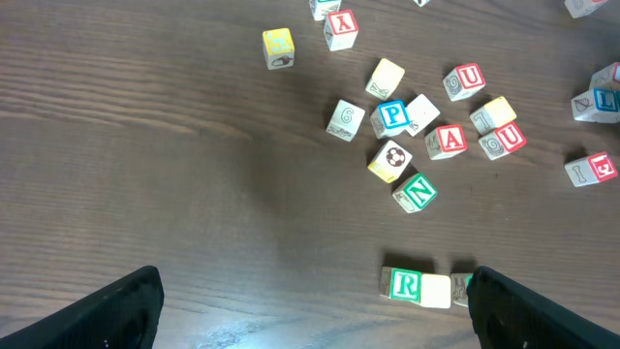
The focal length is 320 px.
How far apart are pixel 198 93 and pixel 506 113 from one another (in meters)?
0.35

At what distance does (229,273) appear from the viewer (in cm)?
31.0

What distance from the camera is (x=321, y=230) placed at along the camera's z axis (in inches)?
13.03

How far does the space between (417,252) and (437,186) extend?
7.9 centimetres

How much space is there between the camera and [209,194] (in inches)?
12.81

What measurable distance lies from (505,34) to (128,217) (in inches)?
20.20

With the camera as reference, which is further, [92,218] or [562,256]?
[562,256]

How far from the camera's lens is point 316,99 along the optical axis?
1.196 feet

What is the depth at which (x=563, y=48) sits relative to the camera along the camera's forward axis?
428 mm

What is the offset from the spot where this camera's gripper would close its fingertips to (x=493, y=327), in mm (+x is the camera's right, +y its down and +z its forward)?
(49, 7, -12)

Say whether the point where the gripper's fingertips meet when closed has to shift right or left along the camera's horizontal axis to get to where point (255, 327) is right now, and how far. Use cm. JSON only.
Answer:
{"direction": "left", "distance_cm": 5.4}

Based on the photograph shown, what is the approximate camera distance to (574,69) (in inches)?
16.63

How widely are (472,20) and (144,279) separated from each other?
485 millimetres

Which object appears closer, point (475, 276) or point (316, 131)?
point (475, 276)

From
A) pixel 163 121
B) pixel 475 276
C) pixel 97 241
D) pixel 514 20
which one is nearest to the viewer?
pixel 475 276

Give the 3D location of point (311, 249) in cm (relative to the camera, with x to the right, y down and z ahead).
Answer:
(-0.1, 7.7, 32.5)

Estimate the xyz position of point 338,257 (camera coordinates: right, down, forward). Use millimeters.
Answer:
(27, 86, 327)

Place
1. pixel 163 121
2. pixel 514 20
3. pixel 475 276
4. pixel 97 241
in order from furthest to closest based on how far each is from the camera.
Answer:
pixel 514 20 → pixel 163 121 → pixel 97 241 → pixel 475 276

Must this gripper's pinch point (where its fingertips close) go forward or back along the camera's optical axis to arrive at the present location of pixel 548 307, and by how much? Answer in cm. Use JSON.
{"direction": "back", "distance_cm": 2.7}

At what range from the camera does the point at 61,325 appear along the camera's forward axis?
61mm

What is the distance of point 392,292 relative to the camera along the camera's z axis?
0.973 feet

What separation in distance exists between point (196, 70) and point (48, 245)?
0.23 metres

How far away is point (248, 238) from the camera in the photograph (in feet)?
1.05

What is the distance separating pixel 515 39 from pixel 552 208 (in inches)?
9.07

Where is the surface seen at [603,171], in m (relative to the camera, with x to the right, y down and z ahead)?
(0.331, -0.004, 0.354)

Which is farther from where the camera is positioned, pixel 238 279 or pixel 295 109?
pixel 295 109

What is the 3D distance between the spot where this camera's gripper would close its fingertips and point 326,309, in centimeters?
24.1
